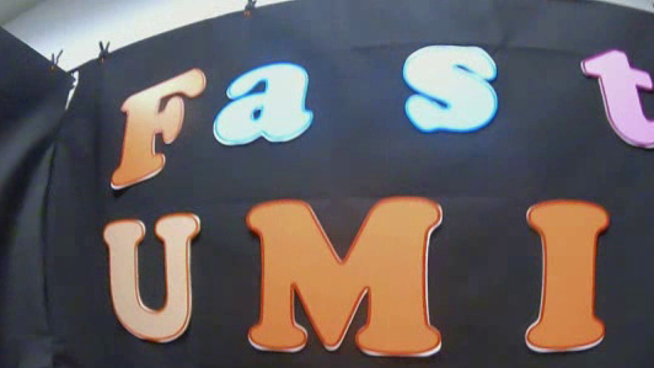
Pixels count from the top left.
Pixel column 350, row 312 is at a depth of 67.4cm.
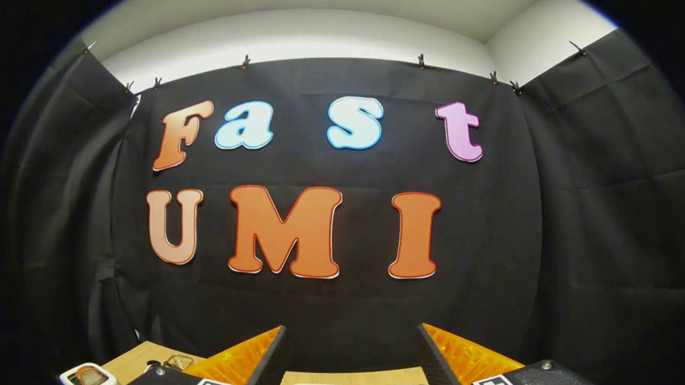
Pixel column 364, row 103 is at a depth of 78.4cm.
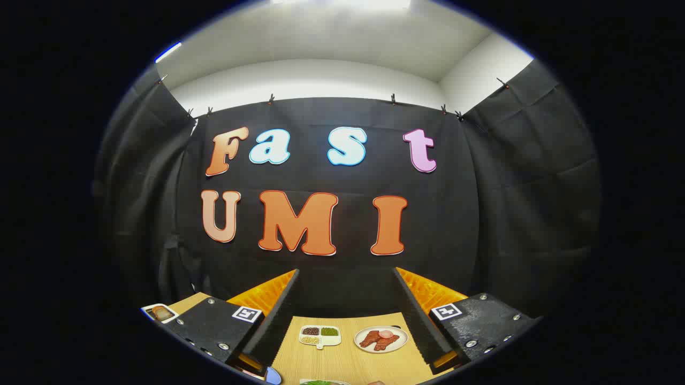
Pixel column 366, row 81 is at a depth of 108.7cm.
